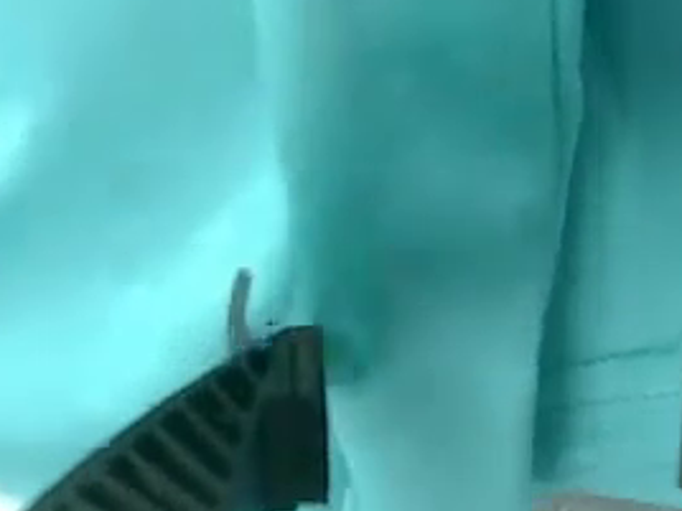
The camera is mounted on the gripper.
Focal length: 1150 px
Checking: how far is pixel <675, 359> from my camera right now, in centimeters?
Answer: 16.5 centimeters
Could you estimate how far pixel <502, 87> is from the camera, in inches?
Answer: 4.6 inches
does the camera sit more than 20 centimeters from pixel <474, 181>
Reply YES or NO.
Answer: NO
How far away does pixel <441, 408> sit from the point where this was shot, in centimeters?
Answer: 13.7 centimeters
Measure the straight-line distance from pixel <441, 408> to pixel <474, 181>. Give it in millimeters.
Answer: 30 millimeters
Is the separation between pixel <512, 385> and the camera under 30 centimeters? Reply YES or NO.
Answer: YES
